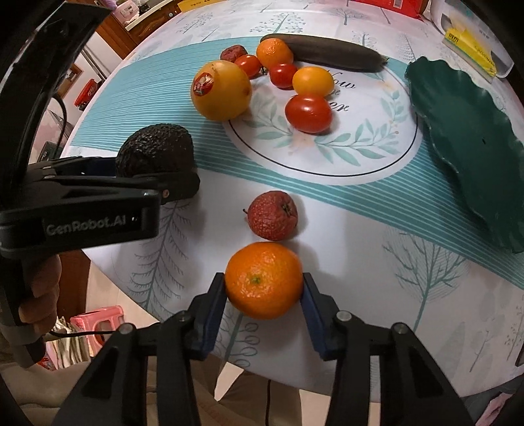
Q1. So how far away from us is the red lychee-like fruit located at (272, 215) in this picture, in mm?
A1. 112 millimeters

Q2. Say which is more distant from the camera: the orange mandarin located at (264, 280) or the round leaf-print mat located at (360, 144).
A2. the round leaf-print mat

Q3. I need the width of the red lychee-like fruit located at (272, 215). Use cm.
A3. 3.1 centimeters

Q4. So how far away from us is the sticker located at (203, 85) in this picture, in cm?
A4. 11.9 centimeters

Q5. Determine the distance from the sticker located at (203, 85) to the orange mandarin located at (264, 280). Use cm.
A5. 14.3 centimeters

